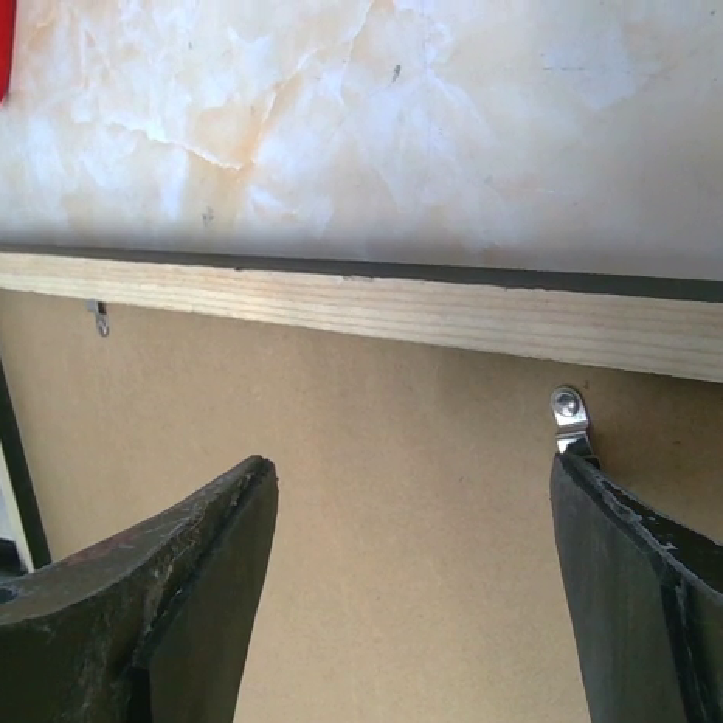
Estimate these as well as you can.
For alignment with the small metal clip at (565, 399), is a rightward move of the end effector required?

Yes

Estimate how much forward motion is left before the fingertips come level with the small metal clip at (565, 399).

Approx. 0.012 m

